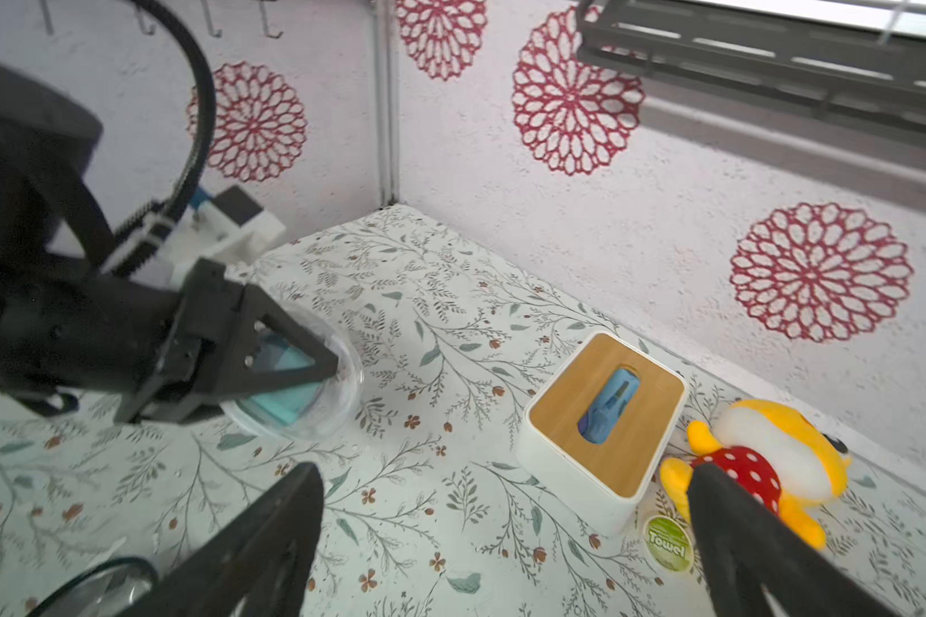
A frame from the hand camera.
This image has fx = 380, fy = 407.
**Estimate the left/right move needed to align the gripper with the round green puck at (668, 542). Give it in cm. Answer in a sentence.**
Centering the tool tip on the round green puck at (668, 542) calls for a sideways translation of 14.6 centimetres to the right.

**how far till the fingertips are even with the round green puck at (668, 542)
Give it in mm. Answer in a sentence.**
Looking down the gripper's axis, the fingertips are behind the round green puck at (668, 542) by 145 millimetres.

